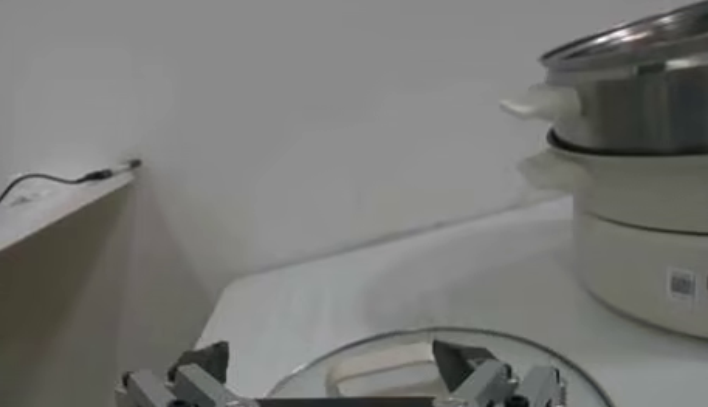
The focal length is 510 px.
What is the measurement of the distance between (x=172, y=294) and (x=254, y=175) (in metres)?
0.24

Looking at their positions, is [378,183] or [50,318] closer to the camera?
[378,183]

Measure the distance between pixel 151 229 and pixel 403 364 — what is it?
56.6cm

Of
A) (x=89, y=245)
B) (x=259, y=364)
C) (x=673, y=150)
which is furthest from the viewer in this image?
(x=89, y=245)

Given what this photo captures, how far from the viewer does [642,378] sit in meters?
0.37

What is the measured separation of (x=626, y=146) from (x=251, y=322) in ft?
1.42

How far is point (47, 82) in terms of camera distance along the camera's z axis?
726 mm

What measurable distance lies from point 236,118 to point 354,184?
197 millimetres

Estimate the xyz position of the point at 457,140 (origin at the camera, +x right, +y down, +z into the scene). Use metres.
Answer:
(0.144, -0.088, 0.740)

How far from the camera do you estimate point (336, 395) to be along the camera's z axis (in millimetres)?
345

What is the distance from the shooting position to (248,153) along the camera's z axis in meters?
0.75

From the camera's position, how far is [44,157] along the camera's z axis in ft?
2.47

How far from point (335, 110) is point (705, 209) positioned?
47.6 cm

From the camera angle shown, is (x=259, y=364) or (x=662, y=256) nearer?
(x=662, y=256)

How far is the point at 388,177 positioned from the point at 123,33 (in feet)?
1.42

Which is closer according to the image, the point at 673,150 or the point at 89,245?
the point at 673,150

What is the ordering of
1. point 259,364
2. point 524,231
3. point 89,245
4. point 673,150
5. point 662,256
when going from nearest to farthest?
point 673,150, point 662,256, point 259,364, point 524,231, point 89,245

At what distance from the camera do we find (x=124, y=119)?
0.74 meters

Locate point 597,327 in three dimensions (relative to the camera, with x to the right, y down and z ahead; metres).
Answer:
(0.202, 0.104, 0.438)

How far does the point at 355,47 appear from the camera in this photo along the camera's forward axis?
0.71 meters

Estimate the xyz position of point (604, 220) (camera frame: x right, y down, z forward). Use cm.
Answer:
(19.9, 1.4, 42.5)

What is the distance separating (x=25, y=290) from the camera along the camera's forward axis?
80.5cm

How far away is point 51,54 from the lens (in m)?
0.72
